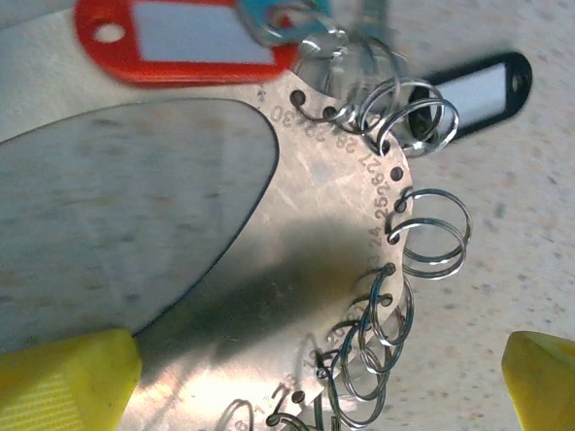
**Hauling the black tag seen at (476, 90) over to the red tag seen at (175, 42), which side of the black tag seen at (476, 90) is the trailing side, left or right?**
right

**Packing a shelf left to right in the order shown in the photo, does the black tag seen at (476, 90) go in after or before the red tag seen at (175, 42)?**
after

